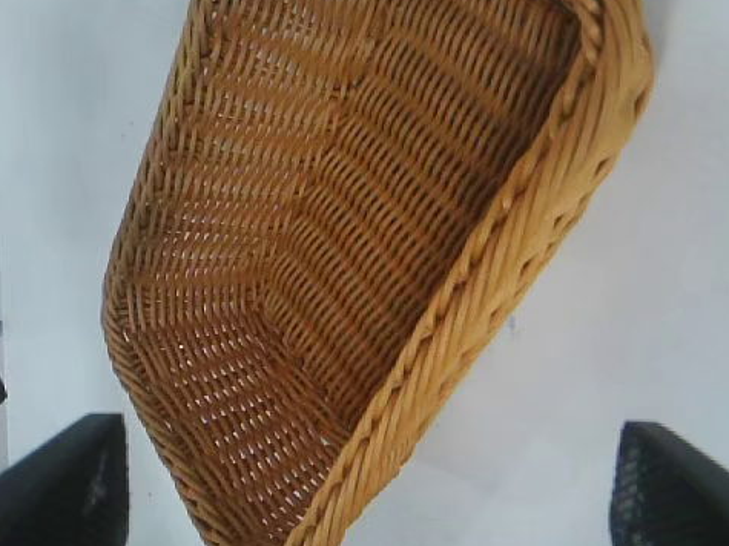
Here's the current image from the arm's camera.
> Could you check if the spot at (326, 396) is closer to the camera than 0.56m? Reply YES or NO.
YES.
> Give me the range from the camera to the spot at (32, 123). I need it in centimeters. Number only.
63.1
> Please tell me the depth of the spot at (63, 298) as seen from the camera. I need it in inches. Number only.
23.8
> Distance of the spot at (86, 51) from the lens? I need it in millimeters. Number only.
562
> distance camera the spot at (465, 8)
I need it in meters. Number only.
0.321
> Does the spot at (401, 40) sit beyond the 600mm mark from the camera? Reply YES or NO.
NO.
